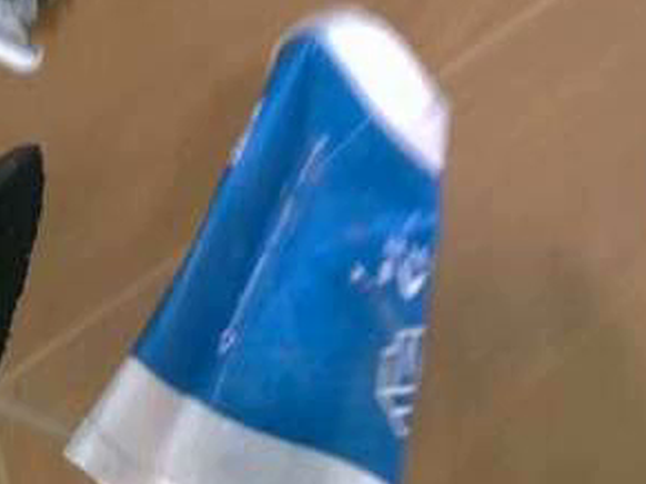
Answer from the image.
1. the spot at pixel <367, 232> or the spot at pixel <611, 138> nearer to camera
spot at pixel <367, 232>
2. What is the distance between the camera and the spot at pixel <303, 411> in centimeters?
19.4
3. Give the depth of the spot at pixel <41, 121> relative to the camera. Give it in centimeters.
27.9
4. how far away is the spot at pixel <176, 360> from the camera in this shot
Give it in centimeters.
17.9
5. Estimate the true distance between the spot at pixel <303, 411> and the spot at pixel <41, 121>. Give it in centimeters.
15.3
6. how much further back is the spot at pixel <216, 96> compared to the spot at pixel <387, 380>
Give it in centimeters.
7.2
